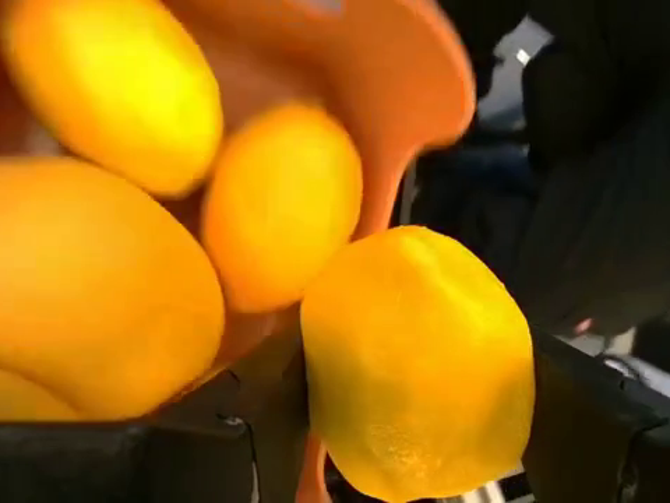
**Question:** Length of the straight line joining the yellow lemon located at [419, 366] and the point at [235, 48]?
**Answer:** The distance from the yellow lemon located at [419, 366] to the point at [235, 48] is 13.8 centimeters.

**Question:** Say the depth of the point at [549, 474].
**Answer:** The point at [549, 474] lies at roughly 6.6 centimeters from the camera.

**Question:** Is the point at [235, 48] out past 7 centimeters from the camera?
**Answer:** Yes

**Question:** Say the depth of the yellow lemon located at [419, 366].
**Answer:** The camera is separated from the yellow lemon located at [419, 366] by 8.0 centimeters.

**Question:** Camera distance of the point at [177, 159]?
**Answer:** The camera sees the point at [177, 159] at a depth of 13.9 centimeters.

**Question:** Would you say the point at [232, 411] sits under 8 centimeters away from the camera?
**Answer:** Yes

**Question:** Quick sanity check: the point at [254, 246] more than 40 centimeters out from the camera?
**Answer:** No

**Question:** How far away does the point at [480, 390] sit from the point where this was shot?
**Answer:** Looking through the camera, the point at [480, 390] is about 7.9 centimeters away.

